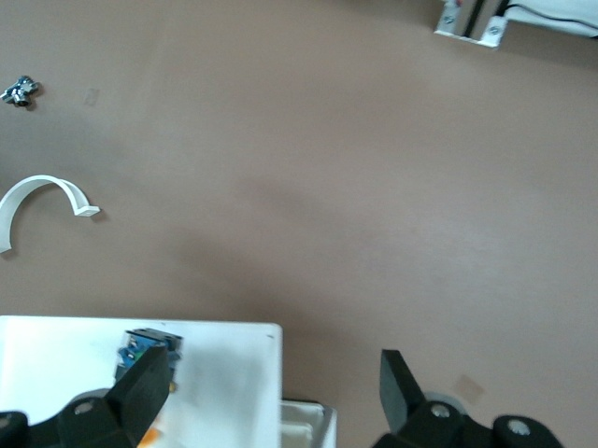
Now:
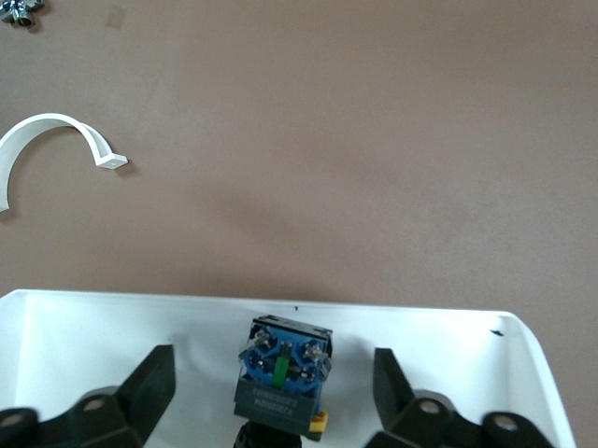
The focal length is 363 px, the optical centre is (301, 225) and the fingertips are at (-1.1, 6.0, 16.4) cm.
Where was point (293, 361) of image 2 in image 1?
[147, 354]
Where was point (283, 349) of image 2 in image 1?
[141, 348]
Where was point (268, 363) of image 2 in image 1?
[134, 355]
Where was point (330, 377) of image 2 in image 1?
[181, 365]
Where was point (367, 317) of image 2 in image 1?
[204, 330]
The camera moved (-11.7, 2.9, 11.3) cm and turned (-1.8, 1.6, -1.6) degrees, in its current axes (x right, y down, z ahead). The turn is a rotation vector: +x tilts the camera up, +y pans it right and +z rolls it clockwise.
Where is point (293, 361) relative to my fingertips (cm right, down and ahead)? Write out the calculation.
Match in image 1: (147, 354)
Lens distortion: small
With the camera's turn undone = (147, 354) rotated by (1.8, -1.6, 1.6) degrees = (133, 338)
Disparity in x = 133 - 293 = -160 px
Pixels from centre = 133 - 301 = -168 px
Depth = (focal length × move right - pixels from centre × move ahead) / disparity = (363 × (-11.7) - (-168) × 11.3) / (-160) = (-4247.1 - (-1898.4)) / (-160) = -2348.7 / (-160) = 14.7 cm
Right of the camera = (x - centre x) × depth / focal length = (293 - 301) × 14.7 / 363 = -0.3 cm
Down from the camera = (y - centre y) × depth / focal length = (361 - 225) × 14.7 / 363 = 5.5 cm
From the fingertips = (right, down, depth) - fingertips = (-0.3, 5.5, 14.7) - (-1.1, 6.0, 16.4) = (0.8, -0.5, -1.7) cm
Between the fingers? yes
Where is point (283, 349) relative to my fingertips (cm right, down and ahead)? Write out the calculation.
Match in image 1: (141, 348)
Lens distortion: small
With the camera's turn undone = (141, 348) rotated by (1.8, -1.6, 1.6) degrees = (127, 332)
Disparity in x = 127 - 283 = -156 px
Pixels from centre = 127 - 301 = -174 px
Depth = (focal length × move right - pixels from centre × move ahead) / disparity = (363 × (-11.7) - (-174) × 11.3) / (-156) = (-4247.1 - (-1966.2)) / (-156) = -2280.9 / (-156) = 14.6 cm
Right of the camera = (x - centre x) × depth / focal length = (283 - 301) × 14.6 / 363 = -0.7 cm
Down from the camera = (y - centre y) × depth / focal length = (349 - 225) × 14.6 / 363 = 5.0 cm
From the fingertips = (right, down, depth) - fingertips = (-0.7, 5.0, 14.6) - (-1.1, 6.0, 16.4) = (0.4, -1.0, -1.8) cm
Between the fingers? maybe
